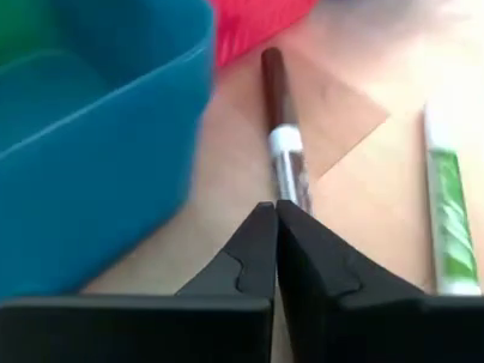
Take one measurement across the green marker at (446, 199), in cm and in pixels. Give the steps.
Real span ≈ 1.0 cm
Opposite edges: (430, 202), (464, 197)
Span in pixels = √((464 − 430)² + (202 − 197)²) = 34 px
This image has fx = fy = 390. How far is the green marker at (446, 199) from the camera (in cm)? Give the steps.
Distance from the camera = focal length × real span ÷ span in pixels = 390 × 1.0 ÷ 34 = 11.5 cm
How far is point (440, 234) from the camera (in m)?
0.119
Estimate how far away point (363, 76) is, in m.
0.175
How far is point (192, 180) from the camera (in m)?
0.125
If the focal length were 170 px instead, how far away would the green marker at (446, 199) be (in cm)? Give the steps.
Distance from the camera = focal length × real span ÷ span in pixels = 170 × 1.0 ÷ 34 = 5.0 cm
